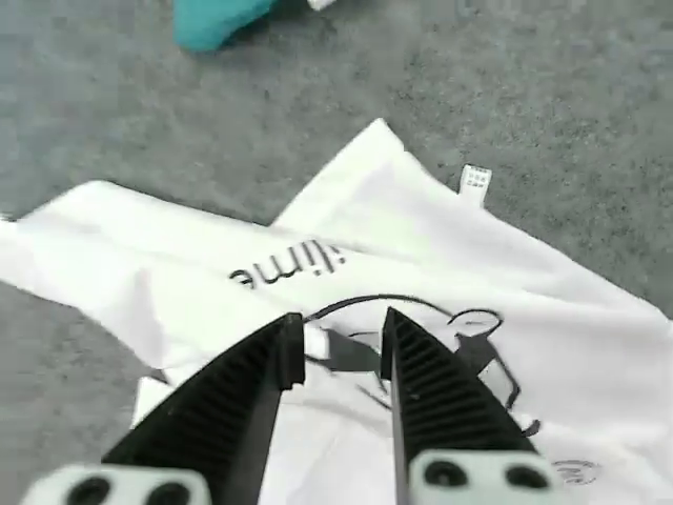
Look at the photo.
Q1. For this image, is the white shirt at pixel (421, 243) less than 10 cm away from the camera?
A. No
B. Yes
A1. A

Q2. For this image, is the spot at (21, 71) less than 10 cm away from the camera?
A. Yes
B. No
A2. B

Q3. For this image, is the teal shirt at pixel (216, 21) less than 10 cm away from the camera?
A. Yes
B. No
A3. B

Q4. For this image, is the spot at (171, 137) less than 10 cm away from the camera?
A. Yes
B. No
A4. B

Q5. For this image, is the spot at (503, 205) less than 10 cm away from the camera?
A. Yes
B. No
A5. B

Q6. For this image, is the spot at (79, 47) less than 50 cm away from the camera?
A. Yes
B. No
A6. A

